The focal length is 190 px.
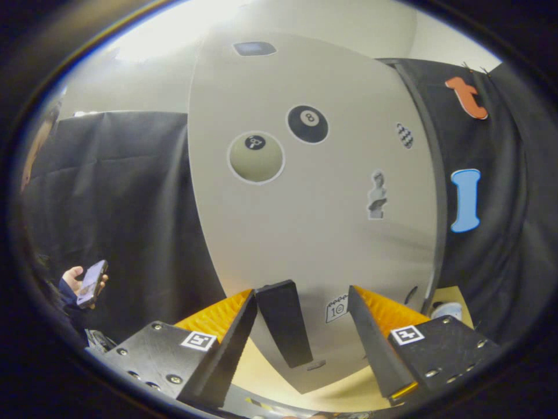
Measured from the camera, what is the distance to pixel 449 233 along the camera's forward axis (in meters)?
0.561

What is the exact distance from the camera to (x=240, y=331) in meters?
0.092

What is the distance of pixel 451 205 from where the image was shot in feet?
1.747

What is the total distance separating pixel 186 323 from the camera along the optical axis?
83 millimetres

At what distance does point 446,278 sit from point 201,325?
3.345 feet

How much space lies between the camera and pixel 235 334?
82 millimetres

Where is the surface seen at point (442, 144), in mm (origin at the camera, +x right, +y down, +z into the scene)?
(619, -305, 492)

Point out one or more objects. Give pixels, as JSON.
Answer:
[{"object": "phone", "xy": [92, 281]}, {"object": "dark strip", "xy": [439, 192]}, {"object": "black cloth wall", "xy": [122, 210]}, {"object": "wooden tabletop", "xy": [455, 296]}, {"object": "pale cabinet door", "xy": [308, 233]}]

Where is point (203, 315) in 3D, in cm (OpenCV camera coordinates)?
(-5.0, 7.4, 9.5)

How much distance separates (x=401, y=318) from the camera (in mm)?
76

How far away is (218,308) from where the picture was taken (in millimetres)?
106

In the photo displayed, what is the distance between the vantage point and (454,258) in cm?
55.2
